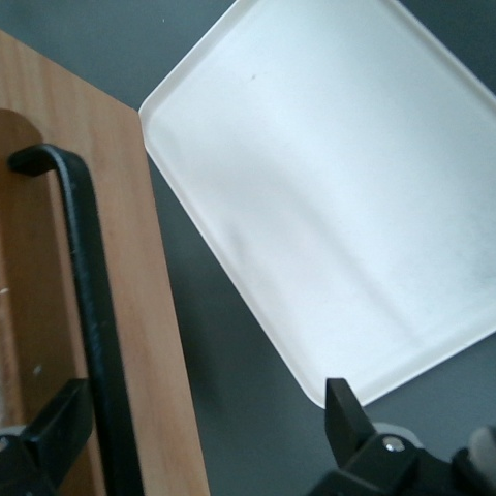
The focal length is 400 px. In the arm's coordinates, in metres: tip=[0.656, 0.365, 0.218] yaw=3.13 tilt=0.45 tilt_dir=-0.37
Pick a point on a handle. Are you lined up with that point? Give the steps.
Handle: pixel (91, 311)
Going straight down, the gripper lands at: (323, 310)
Offset right in the picture: about -0.031 m
Offset up in the picture: about 0.031 m
Picture right, in the arm's axes = (cos(yaw), sin(yaw)) = (cos(3.13), sin(3.13)) = (-1.000, 0.012)
Picture up, in the arm's axes = (-sin(yaw), cos(yaw)) = (-0.012, -1.000)
Move = offset right * picture right + offset up * picture up = -0.031 * (-1.000, 0.012) + 0.031 * (-0.012, -1.000) = (0.031, -0.031) m
New position = tip + move = (0.656, 0.365) + (0.031, -0.031) = (0.687, 0.334) m
Length of the move = sqrt(0.031^2 + (-0.031)^2) = 0.044 m
Lined up (within 0.02 m)? 0.044 >= 0.02, so no
